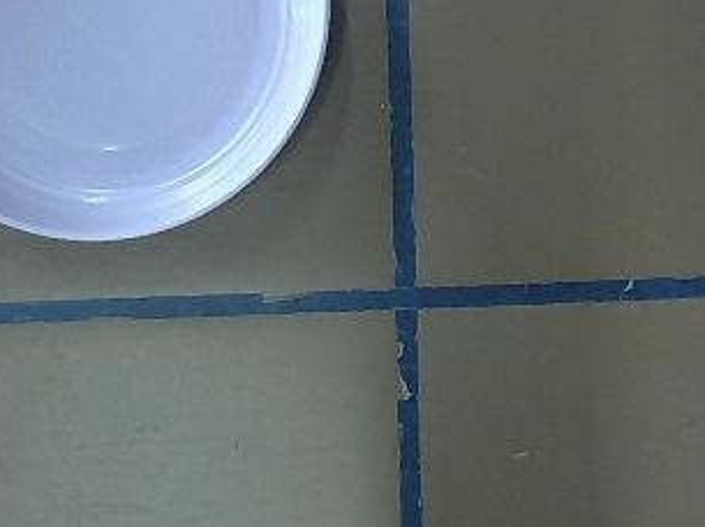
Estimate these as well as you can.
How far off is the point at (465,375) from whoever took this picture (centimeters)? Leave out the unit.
49.0
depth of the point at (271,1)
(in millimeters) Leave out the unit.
475
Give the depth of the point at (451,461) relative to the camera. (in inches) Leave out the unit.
19.3
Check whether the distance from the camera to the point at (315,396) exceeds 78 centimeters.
No
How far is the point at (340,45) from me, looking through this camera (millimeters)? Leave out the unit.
484
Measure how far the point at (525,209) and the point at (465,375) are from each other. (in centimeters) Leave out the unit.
8.1
